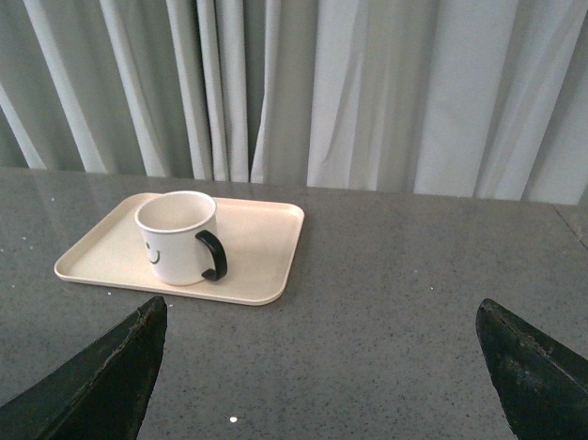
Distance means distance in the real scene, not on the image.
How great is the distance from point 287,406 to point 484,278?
1.000 feet

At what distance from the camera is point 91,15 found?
617mm

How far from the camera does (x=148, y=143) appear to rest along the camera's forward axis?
2.307 feet

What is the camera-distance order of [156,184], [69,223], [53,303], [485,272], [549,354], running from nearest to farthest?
[549,354] < [53,303] < [485,272] < [69,223] < [156,184]

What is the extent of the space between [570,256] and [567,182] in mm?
156

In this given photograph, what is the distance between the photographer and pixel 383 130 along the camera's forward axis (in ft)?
2.031

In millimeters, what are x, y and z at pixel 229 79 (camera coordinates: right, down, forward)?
(-102, -224, 594)

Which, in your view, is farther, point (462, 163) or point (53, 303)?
point (462, 163)

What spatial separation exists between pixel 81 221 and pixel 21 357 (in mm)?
274

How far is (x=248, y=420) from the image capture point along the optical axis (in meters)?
0.315

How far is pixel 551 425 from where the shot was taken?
0.245 feet

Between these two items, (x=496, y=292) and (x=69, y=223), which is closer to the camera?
(x=496, y=292)

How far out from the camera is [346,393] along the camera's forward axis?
1.109 ft

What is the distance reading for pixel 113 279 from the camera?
18.70 inches

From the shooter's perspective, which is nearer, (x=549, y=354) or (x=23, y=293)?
(x=549, y=354)

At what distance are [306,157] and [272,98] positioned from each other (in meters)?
0.124

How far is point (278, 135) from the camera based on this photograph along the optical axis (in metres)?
0.669

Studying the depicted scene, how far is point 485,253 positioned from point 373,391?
0.291 m

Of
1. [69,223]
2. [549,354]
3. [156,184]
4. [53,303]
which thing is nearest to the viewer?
[549,354]

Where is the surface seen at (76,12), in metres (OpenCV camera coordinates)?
(-0.364, -0.348, 0.622)

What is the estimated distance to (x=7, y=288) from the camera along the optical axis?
46.0cm

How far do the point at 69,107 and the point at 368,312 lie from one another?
2.130ft

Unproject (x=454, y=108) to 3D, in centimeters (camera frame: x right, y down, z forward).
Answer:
(24.3, -17.0, 56.9)
